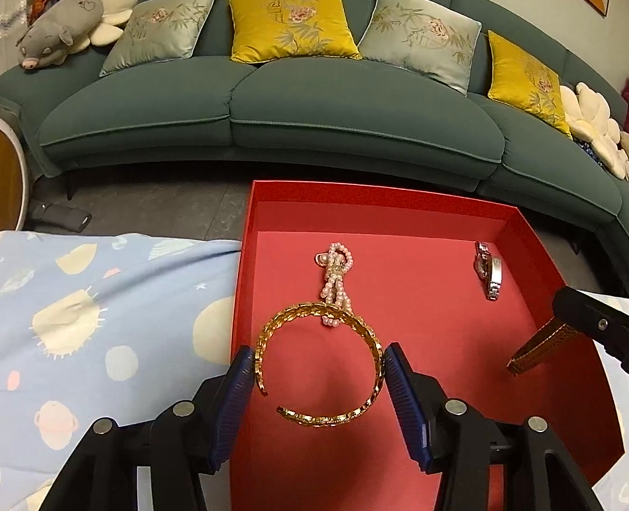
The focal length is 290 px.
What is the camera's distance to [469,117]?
2.080 ft

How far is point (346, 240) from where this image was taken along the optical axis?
9.25 inches

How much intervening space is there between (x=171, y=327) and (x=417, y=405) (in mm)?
156

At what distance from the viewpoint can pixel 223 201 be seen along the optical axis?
86.7cm

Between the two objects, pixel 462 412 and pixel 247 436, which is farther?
pixel 247 436

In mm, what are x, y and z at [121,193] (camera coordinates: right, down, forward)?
(-696, -239, 872)

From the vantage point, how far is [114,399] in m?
0.130

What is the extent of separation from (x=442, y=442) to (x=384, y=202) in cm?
18.4

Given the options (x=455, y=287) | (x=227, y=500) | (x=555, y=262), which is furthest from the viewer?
(x=555, y=262)

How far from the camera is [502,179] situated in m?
0.677

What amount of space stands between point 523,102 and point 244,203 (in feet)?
3.573

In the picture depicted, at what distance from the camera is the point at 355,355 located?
0.170 m

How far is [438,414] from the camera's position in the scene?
0.070 m

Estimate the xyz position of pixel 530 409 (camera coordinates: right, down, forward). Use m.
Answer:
(0.157, 0.108, 0.145)

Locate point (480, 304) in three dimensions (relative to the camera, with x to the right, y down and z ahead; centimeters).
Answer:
(13.5, 3.8, 20.7)

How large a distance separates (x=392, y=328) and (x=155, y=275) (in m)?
0.173

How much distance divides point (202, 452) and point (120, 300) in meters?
0.160

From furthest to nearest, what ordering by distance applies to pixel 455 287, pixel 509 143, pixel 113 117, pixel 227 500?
pixel 509 143
pixel 113 117
pixel 455 287
pixel 227 500

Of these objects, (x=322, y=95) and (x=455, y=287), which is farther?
(x=322, y=95)

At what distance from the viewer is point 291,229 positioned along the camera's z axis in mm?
232

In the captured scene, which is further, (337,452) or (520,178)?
(520,178)

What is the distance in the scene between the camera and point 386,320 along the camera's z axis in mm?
190

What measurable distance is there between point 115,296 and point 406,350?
0.208 metres
